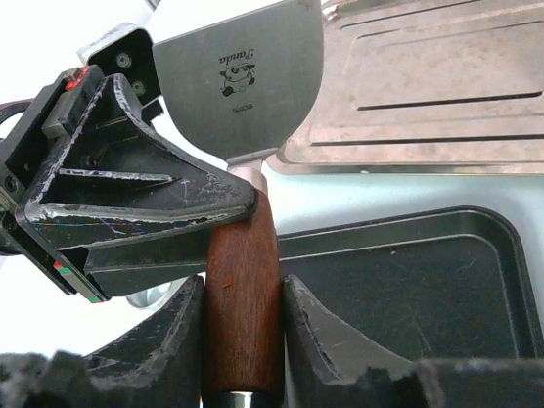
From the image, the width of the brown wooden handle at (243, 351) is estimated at 2 cm.
